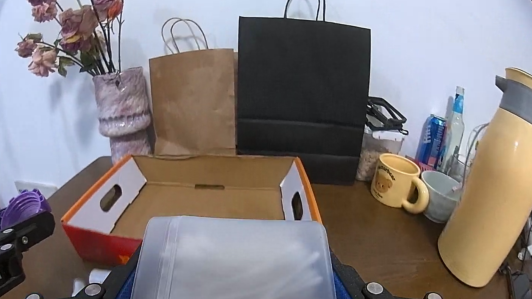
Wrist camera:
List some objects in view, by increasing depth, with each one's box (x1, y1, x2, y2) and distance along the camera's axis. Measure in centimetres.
- dried pink flower: [59, 5, 98, 42]; 28.2 cm
- open cardboard box: [61, 156, 321, 265]; 32.4 cm
- yellow mug: [371, 153, 429, 214]; 35.3 cm
- marbled flower vase: [93, 67, 151, 164]; 43.8 cm
- brown paper bag: [149, 18, 236, 155]; 46.6 cm

